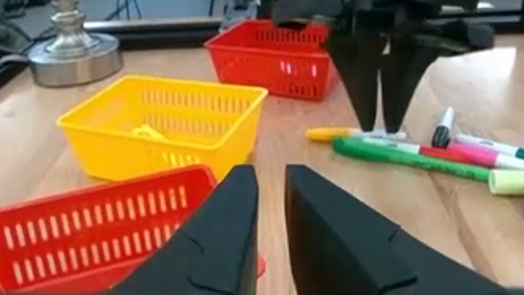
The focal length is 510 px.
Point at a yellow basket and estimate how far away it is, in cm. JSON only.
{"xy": [196, 122], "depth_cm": 49.7}
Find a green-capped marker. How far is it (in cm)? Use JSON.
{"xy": [349, 145], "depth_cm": 45.2}
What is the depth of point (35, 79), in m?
0.701
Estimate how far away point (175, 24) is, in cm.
84.1
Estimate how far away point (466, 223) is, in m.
0.358
